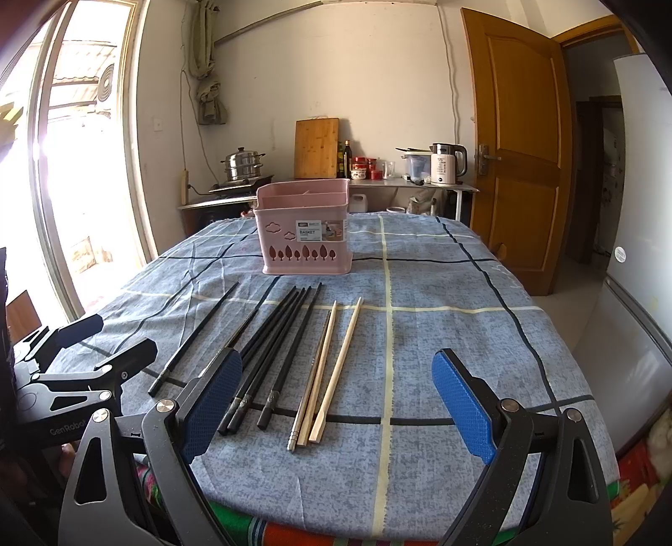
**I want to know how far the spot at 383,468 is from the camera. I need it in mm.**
142 mm.

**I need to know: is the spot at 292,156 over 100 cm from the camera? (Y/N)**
Y.

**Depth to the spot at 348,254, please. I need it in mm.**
423 mm.

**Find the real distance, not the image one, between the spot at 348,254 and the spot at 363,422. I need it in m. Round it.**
0.29 m.

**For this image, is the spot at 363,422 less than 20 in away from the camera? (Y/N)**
Y.

